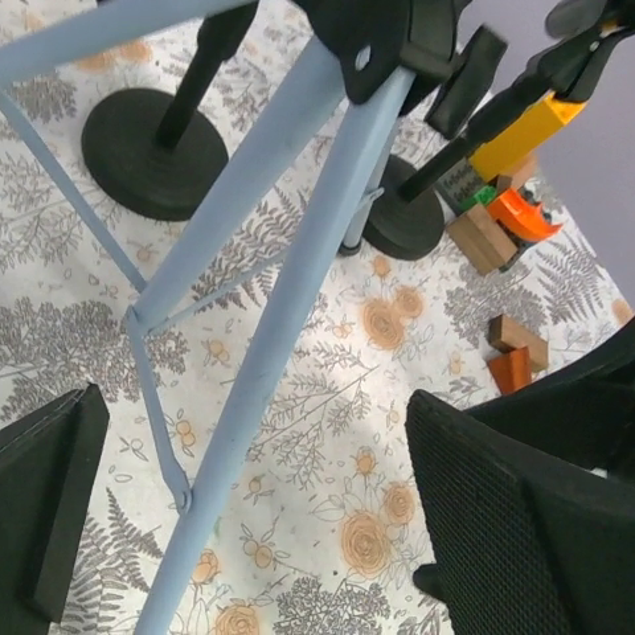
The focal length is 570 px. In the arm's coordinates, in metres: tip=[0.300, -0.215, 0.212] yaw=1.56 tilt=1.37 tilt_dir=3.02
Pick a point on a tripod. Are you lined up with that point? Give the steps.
Tripod: pixel (367, 62)
Going straight down, the gripper lands at: (89, 506)
Offset right in the image ≈ 0.005 m
Offset up in the image ≈ 0.071 m
Image right, in the arm's axes = (cos(yaw), sin(yaw)) = (cos(1.56), sin(1.56)) = (0.011, 1.000)
Image up, in the arm's axes = (-sin(yaw), cos(yaw)) = (-1.000, 0.011)
Move = offset right × image right + offset up × image up = 0.005 × (0.011, 1.000) + 0.071 × (-1.000, 0.011) = (-0.071, 0.006) m
Target = tip + move = (0.300, -0.215) + (-0.071, 0.006) = (0.229, -0.209) m
Distance to move = √((-0.071)² + 0.006²) = 0.071 m
Lined up (within 0.02 m)? 0.071 ≥ 0.02, so no
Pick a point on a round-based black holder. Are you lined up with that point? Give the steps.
Round-based black holder: pixel (156, 177)
Going straight down, the gripper lands at: (89, 506)
Offset right in the image ≈ 0.013 m
Offset up in the image ≈ 0.220 m
Image right, in the arm's axes = (cos(yaw), sin(yaw)) = (cos(1.56), sin(1.56)) = (0.011, 1.000)
Image up, in the arm's axes = (-sin(yaw), cos(yaw)) = (-1.000, 0.011)
Move = offset right × image right + offset up × image up = 0.013 × (0.011, 1.000) + 0.220 × (-1.000, 0.011) = (-0.220, 0.015) m
Target = tip + move = (0.300, -0.215) + (-0.220, 0.015) = (0.080, -0.200) m
Distance to move = √((-0.220)² + 0.015²) = 0.221 m
Lined up (within 0.02 m)? 0.221 ≥ 0.02, so no
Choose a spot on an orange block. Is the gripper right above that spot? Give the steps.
Orange block: pixel (507, 367)
Going straight down, the gripper lands at: (89, 506)
Offset right in the image ≈ 0.336 m
Offset up in the image ≈ 0.139 m
Image right, in the arm's axes = (cos(yaw), sin(yaw)) = (cos(1.56), sin(1.56)) = (0.011, 1.000)
Image up, in the arm's axes = (-sin(yaw), cos(yaw)) = (-1.000, 0.011)
Move = offset right × image right + offset up × image up = 0.336 × (0.011, 1.000) + 0.139 × (-1.000, 0.011) = (-0.135, 0.338) m
Target = tip + move = (0.300, -0.215) + (-0.135, 0.338) = (0.165, 0.123) m
Distance to move = √((-0.135)² + 0.338²) = 0.364 m
Lined up (within 0.02 m)? 0.364 ≥ 0.02, so no
